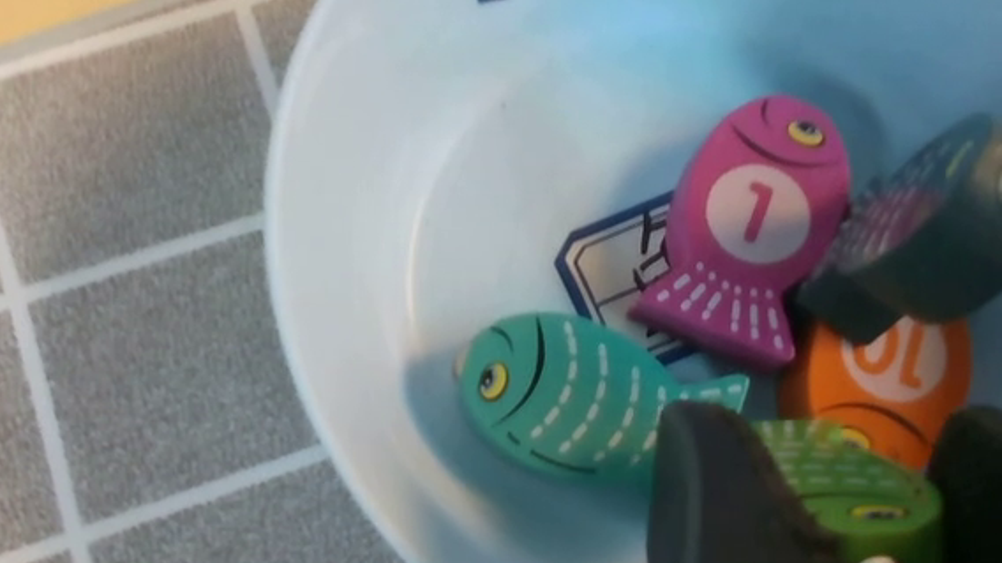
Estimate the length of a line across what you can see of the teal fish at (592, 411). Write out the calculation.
Real span ≈ 2.1 cm
Edge pixels: (568, 479), (620, 334)
Apparent span = √((620 − 568)² + (479 − 334)²) = 154 px
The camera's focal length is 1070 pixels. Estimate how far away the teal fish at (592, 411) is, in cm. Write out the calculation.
Distance from the camera = focal length × real span ÷ apparent span = 1070 × 2.1 ÷ 154 = 14.6 cm
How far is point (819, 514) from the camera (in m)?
0.11
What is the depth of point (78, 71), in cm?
17.7
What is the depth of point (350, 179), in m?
0.14
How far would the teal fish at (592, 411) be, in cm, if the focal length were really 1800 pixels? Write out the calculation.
Distance from the camera = focal length × real span ÷ apparent span = 1800 × 2.1 ÷ 154 = 24.5 cm
